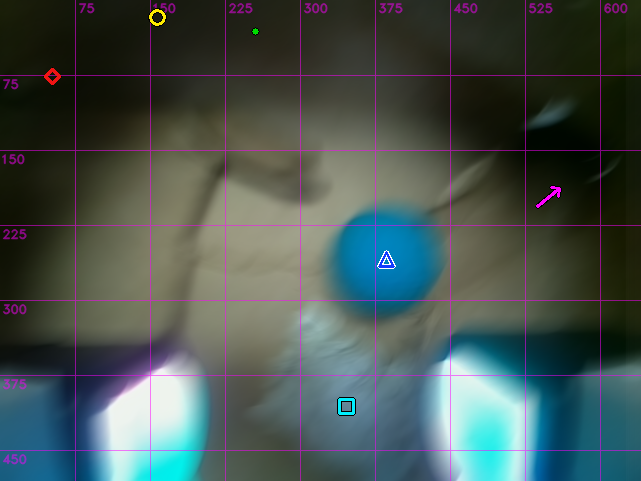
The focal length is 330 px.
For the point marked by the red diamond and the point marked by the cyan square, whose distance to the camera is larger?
the point marked by the red diamond

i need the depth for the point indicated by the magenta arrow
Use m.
0.13 m

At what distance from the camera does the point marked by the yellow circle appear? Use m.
0.12 m

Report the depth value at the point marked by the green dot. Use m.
0.13 m

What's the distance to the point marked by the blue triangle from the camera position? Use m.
0.11 m

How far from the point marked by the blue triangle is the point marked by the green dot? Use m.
0.10 m

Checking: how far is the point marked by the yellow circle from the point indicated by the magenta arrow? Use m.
0.18 m

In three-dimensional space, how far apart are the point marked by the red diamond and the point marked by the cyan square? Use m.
0.17 m

